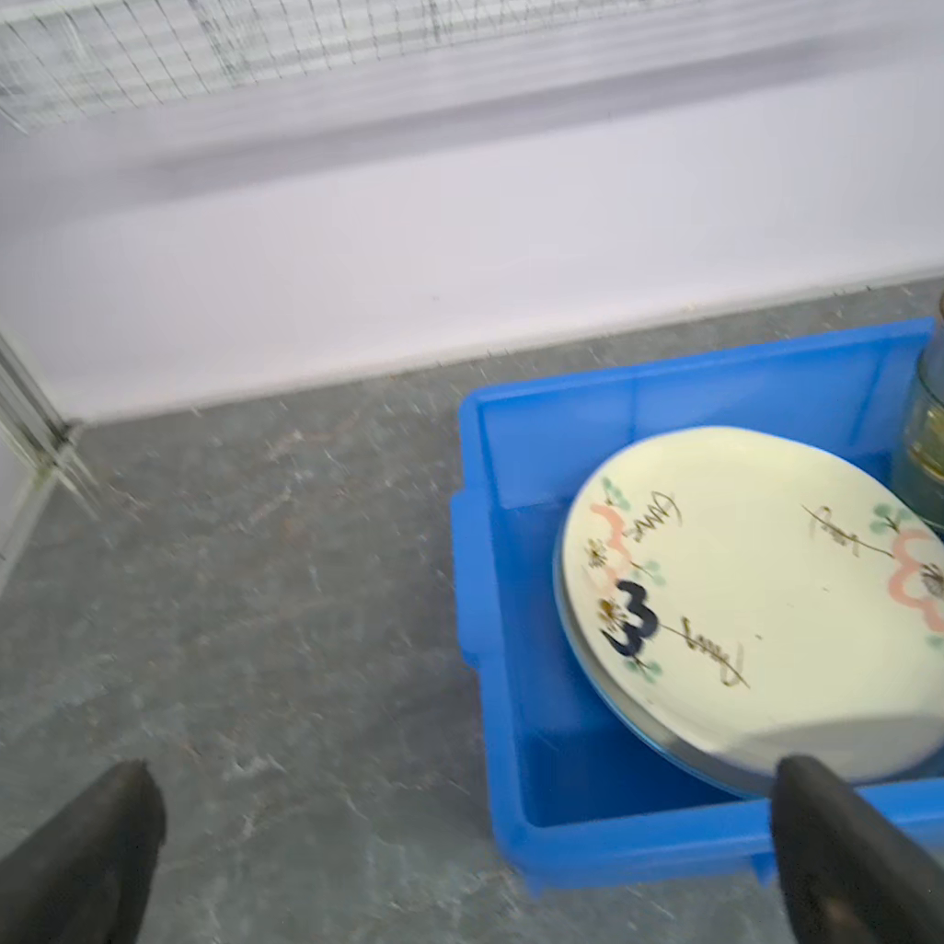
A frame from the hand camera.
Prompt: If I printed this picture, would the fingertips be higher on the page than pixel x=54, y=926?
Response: Yes.

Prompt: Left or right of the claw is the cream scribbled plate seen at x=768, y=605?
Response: Looks like right.

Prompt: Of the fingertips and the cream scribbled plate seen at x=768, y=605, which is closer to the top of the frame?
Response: The cream scribbled plate seen at x=768, y=605 is closer to the top edge than the fingertips.

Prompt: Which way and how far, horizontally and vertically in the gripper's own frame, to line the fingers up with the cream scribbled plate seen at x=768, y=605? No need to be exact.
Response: Move 17cm to the right and 13cm down.

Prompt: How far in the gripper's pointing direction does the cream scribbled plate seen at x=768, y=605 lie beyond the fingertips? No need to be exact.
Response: Estimated 20cm.

